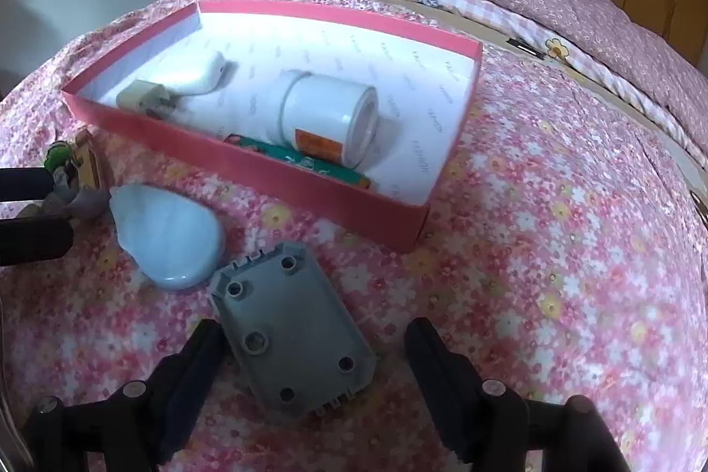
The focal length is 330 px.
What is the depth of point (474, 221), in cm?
14.2
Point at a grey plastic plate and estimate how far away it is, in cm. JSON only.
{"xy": [303, 354], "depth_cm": 11.3}
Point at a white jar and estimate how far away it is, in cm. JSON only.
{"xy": [326, 117], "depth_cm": 12.9}
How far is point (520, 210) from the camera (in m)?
0.146
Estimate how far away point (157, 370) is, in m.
0.080
